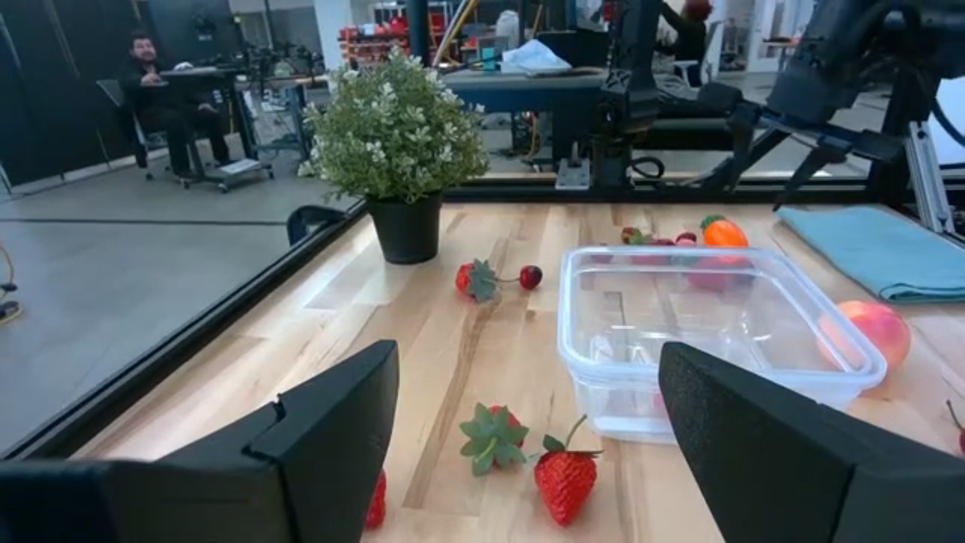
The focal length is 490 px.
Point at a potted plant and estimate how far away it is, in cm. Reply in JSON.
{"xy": [400, 150], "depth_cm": 46.9}
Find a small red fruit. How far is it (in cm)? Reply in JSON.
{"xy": [531, 273], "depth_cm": 47.7}
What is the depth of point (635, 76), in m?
0.614
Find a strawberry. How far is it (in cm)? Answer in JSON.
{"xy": [564, 472], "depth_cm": 25.5}
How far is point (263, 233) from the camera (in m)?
2.664
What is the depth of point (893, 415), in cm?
30.6
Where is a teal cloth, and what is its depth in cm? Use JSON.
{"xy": [899, 258], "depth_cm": 46.5}
